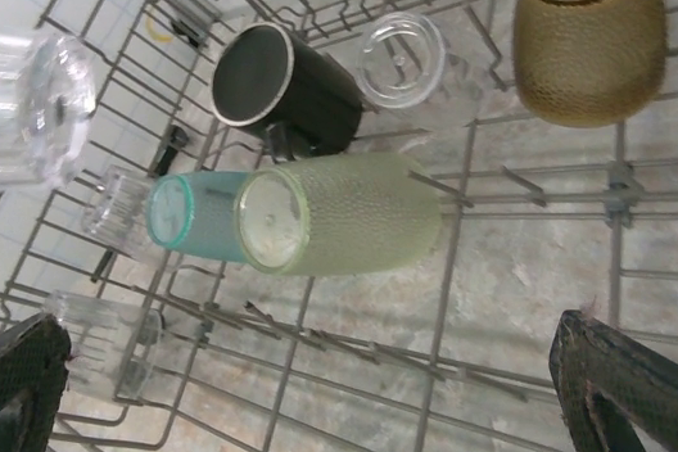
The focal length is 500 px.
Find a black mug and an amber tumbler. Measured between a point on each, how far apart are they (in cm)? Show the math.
Black mug: pixel (279, 91), depth ≈ 33.9 cm
Amber tumbler: pixel (590, 19), depth ≈ 21.4 cm
Gap across the image ≈ 13.8 cm
Depth gap = 33.9 - 21.4 = 12.5 cm
Distance = √(gap across the image² + depth gap²) = √(13.8² + 12.5²) = 18.6 cm
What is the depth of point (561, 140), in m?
0.329
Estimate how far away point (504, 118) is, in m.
0.360
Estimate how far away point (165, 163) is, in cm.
68.2
